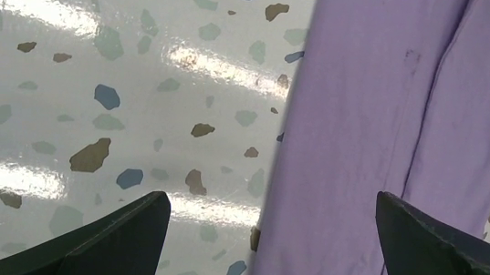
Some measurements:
the purple cloth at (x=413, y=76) depth along approach from fingertips = 0.161 m
the purple cloth left/right from fingers = right: 0.114 m
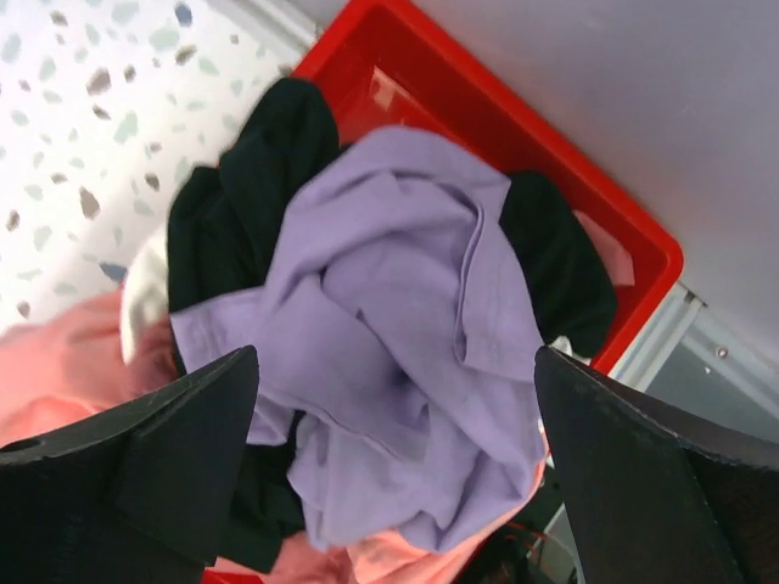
the purple cloth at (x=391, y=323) depth along approach from fingertips = 0.052 m
the purple cloth left/right from fingers = left: 0.002 m
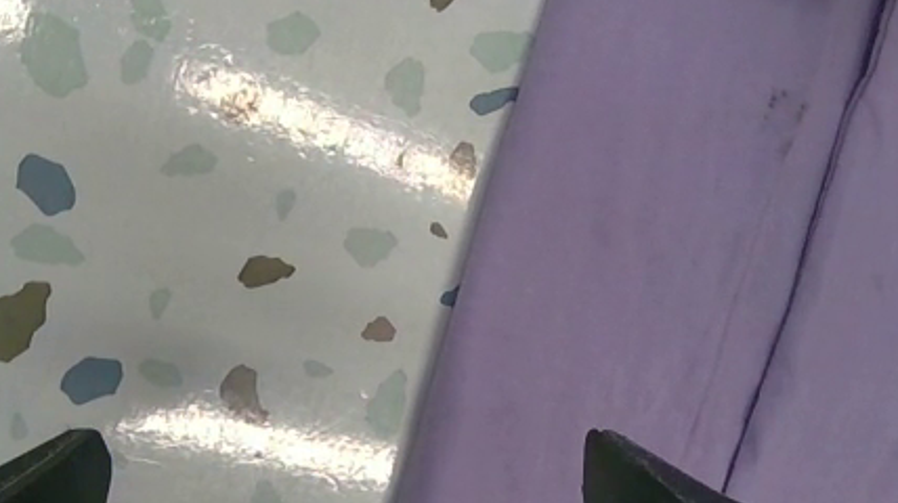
the purple cloth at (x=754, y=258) depth along approach from fingertips = 0.120 m
the purple cloth left/right from fingers = right: 0.136 m
